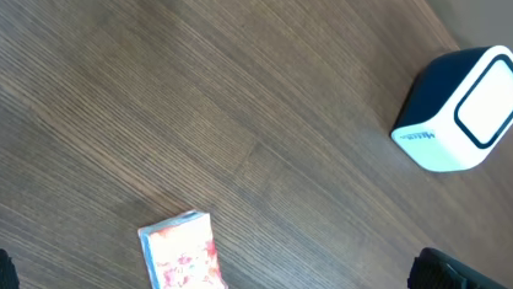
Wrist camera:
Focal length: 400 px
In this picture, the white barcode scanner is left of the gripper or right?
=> right
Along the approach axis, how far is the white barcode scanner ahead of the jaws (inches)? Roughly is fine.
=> 12
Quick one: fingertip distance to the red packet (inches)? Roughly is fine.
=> 8
